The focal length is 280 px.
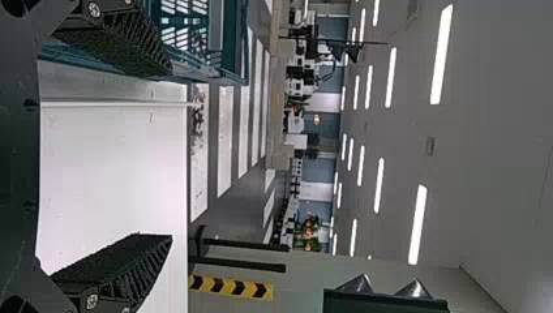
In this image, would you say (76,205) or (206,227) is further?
(206,227)

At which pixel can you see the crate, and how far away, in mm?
[228, 39], 440 mm

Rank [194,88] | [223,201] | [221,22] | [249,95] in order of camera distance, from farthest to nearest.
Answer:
1. [249,95]
2. [223,201]
3. [194,88]
4. [221,22]

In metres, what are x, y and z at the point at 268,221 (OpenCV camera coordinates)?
(-0.239, 1.827, 7.841)

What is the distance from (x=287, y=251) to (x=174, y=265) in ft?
7.605

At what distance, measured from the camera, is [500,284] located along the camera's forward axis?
2351mm

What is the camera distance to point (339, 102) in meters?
11.233

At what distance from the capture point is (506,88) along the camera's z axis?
8.110ft

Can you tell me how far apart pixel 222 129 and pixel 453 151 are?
2713 millimetres

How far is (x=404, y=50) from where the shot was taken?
17.481 feet

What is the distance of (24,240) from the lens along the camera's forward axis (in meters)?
0.116

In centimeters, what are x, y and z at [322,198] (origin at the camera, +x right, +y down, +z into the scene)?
(186.3, 176.9, 1144.5)

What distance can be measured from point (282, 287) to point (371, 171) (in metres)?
5.325

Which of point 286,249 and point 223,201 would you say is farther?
point 223,201

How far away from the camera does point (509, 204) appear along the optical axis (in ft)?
7.622

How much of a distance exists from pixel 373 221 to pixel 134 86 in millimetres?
6861

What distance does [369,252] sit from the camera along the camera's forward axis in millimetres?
6668

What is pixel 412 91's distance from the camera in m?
4.765
